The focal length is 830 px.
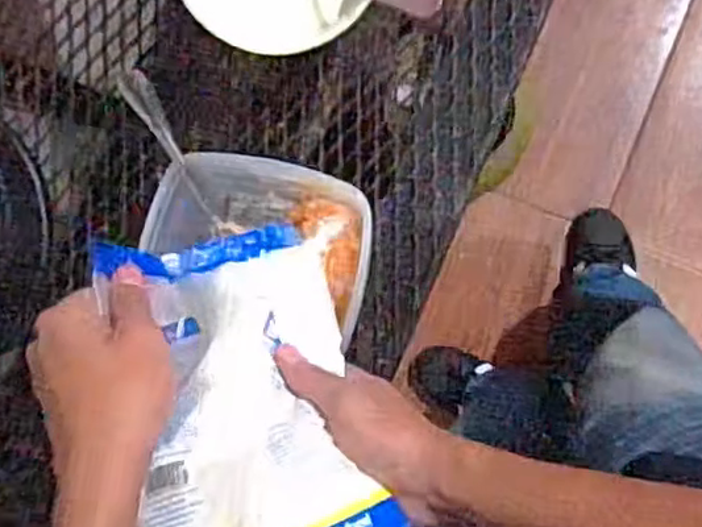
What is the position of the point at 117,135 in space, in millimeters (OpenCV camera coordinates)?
(-190, -106, 690)

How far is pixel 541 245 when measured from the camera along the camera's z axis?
1.371 metres

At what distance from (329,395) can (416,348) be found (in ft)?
3.036

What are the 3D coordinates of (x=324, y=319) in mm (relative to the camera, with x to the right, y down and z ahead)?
(-16, 36, 540)

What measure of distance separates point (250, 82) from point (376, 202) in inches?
5.59

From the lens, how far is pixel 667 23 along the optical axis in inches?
52.32

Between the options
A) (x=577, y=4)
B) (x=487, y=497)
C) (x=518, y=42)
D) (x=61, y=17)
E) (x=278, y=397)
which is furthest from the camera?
(x=577, y=4)

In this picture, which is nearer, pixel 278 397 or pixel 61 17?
pixel 278 397

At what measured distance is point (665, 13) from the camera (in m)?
1.329

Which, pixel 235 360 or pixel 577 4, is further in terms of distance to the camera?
pixel 577 4

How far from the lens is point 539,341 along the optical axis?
4.492 feet

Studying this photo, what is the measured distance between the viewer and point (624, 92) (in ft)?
4.408

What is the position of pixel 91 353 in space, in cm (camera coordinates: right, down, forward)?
(-13.1, 4.5, 43.0)

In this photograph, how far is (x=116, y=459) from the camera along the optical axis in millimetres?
411

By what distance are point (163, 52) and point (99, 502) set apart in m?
0.402

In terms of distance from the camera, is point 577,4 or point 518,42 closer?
point 518,42

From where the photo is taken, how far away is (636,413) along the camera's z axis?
2.138 feet

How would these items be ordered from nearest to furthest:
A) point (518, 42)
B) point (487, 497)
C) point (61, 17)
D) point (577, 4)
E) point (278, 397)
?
point (487, 497) → point (278, 397) → point (518, 42) → point (61, 17) → point (577, 4)

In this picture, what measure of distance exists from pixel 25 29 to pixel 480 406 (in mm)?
764

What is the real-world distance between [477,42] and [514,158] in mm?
764

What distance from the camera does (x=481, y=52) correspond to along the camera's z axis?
2.043 feet

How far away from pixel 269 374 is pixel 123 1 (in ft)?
1.184

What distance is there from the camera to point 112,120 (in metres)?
0.690
